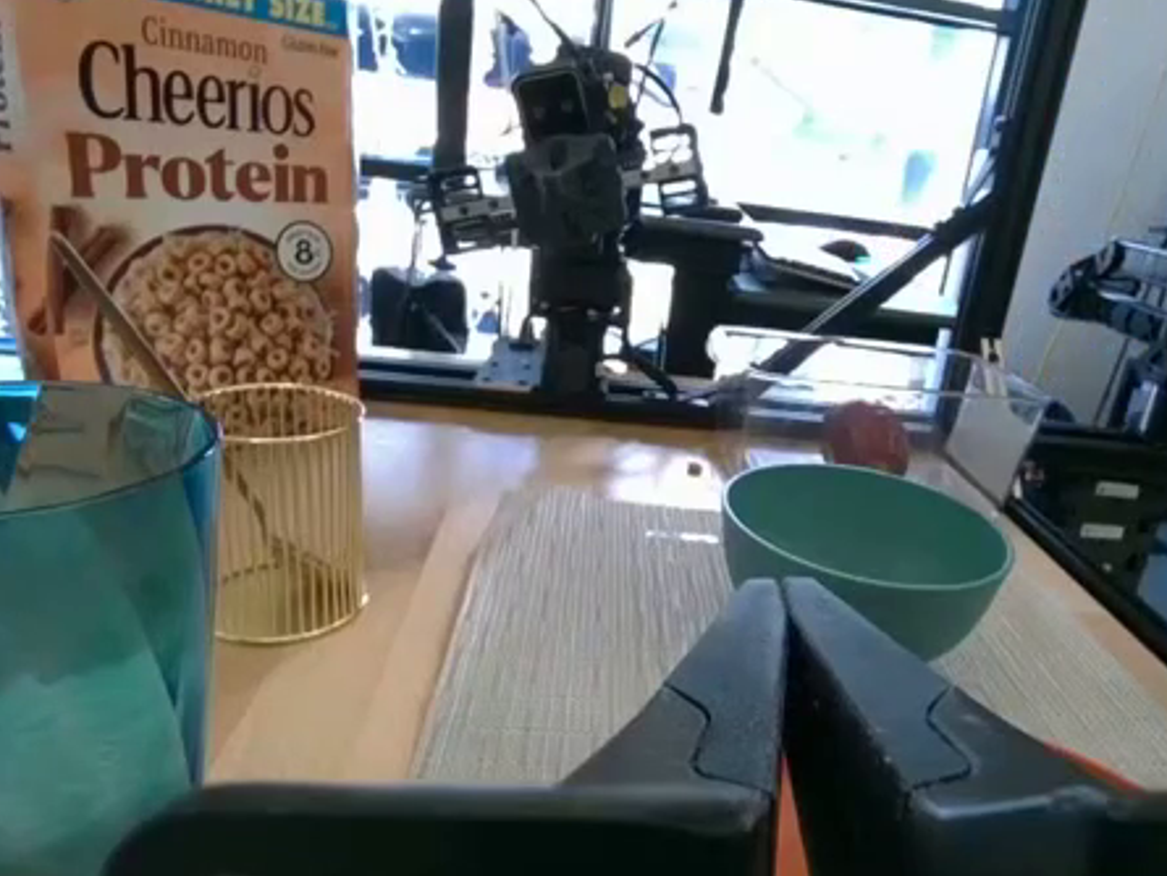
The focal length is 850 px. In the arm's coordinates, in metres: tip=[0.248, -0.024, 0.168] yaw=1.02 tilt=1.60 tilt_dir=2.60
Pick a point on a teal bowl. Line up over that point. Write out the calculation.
Teal bowl: pixel (848, 528)
Where the gripper would land: below the picture
Error right in the picture ≈ 0.102 m
Error up in the picture ≈ 0.383 m
Picture right, in the arm's axes = (cos(yaw), sin(yaw)) = (cos(1.02), sin(1.02)) = (0.523, 0.852)
Picture up, in the arm's axes = (-sin(yaw), cos(yaw)) = (-0.852, 0.523)
Move = error right × picture right + error up × picture up = 0.102 × (0.523, 0.852) + 0.383 × (-0.852, 0.523) = (-0.273, 0.287) m
New position = tip + move = (0.248, -0.024) + (-0.273, 0.287) = (-0.025, 0.263) m
Distance to move = √((-0.273)² + 0.287²) = 0.396 m
Lined up already (within 0.02 m)? 0.396 ≥ 0.02, so no
